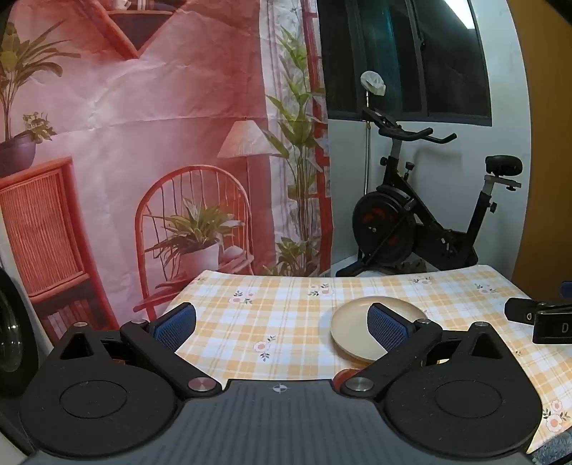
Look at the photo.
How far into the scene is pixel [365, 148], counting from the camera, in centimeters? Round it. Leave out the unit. 176
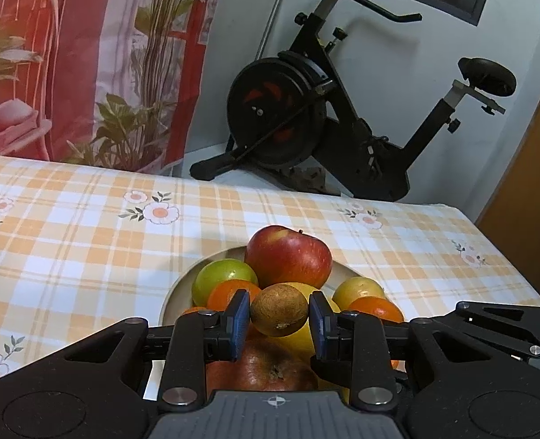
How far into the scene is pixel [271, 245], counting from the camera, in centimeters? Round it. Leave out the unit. 25
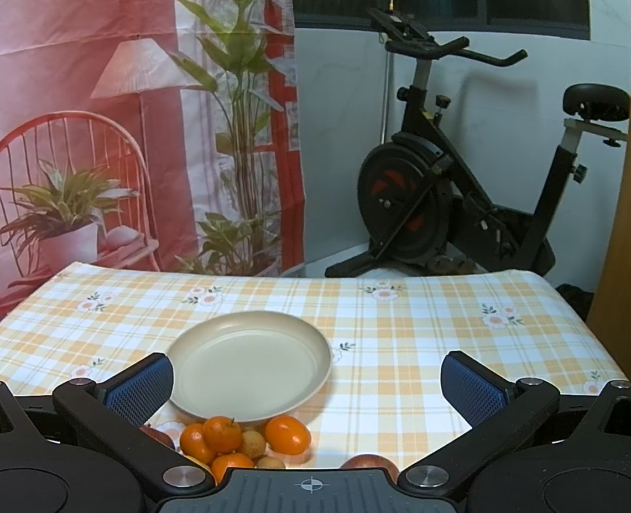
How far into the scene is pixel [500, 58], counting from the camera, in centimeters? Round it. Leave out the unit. 128
